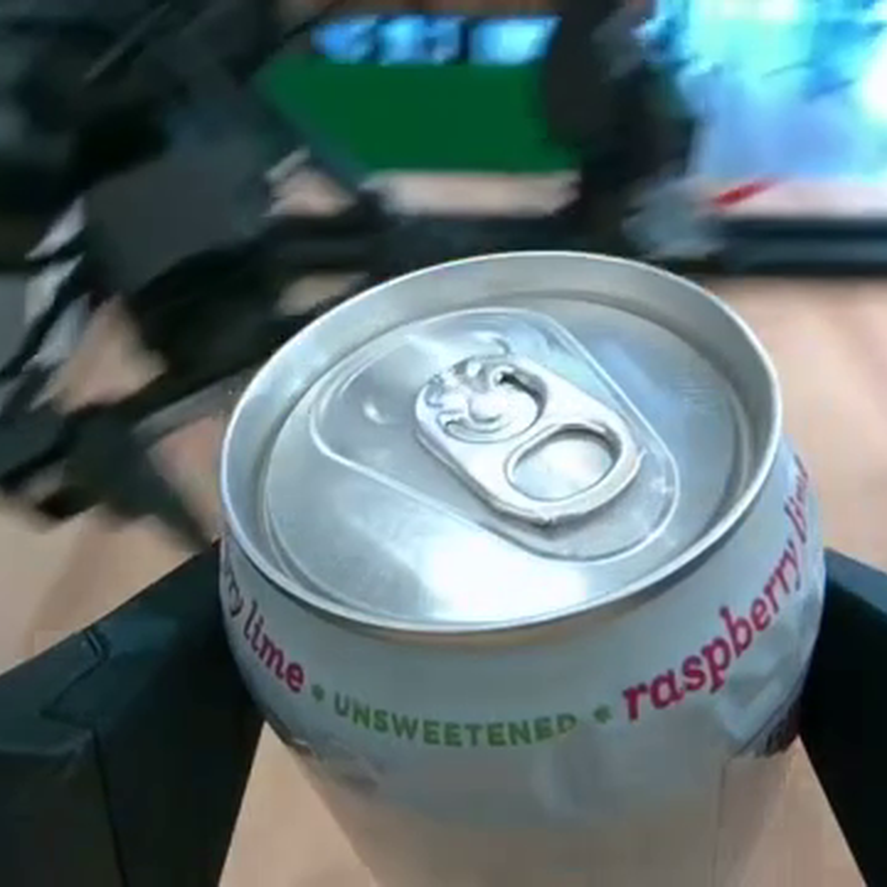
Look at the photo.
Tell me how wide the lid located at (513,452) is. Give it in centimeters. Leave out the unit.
5.2
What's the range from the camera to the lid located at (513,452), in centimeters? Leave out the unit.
7.9
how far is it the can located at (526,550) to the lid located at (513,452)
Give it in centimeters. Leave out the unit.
1.1
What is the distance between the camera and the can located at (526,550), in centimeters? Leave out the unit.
7.3
